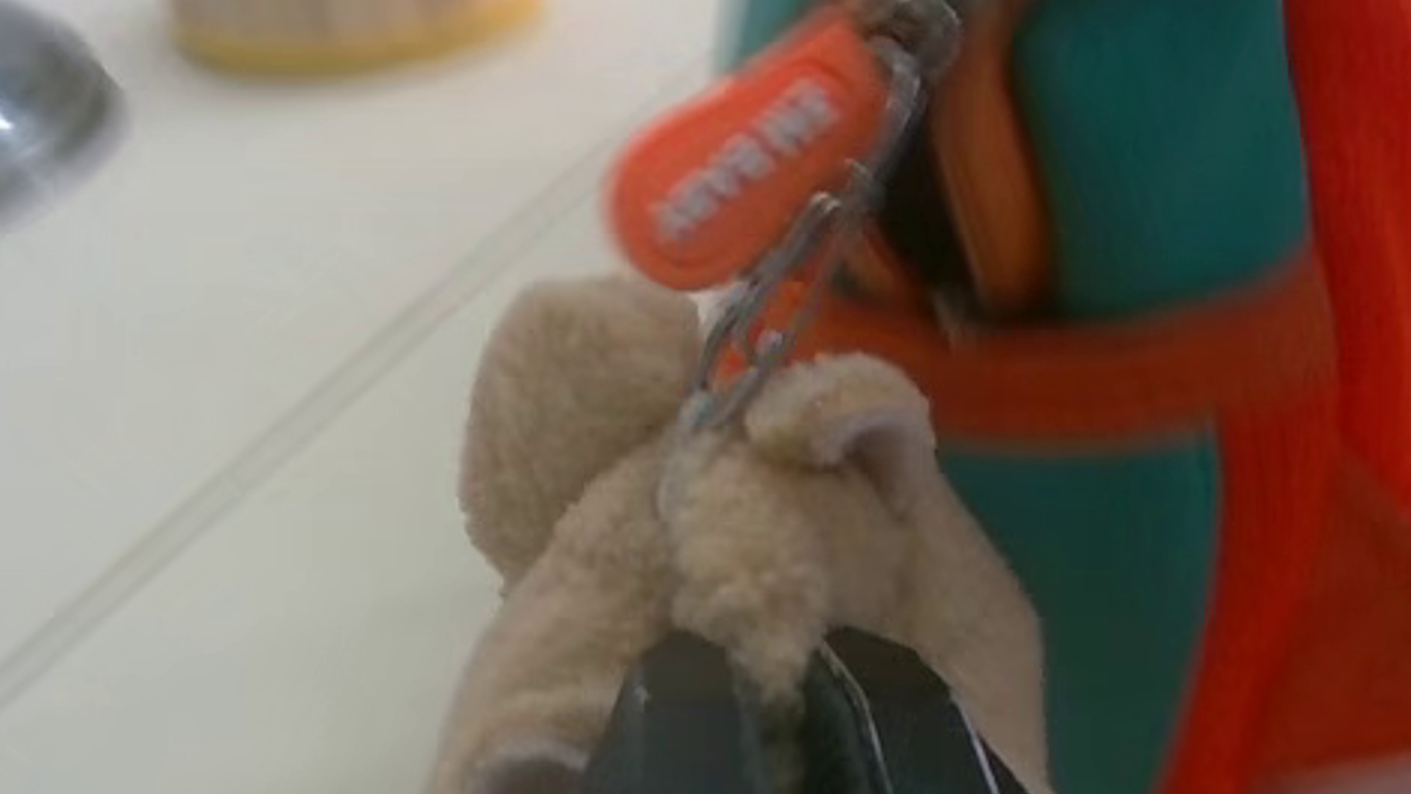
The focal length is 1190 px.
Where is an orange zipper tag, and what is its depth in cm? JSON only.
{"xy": [720, 178], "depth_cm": 9.9}
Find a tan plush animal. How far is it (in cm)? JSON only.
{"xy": [804, 522], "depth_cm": 9.6}
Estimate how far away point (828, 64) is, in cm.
10.1
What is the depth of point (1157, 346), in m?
0.122
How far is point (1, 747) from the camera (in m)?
0.225
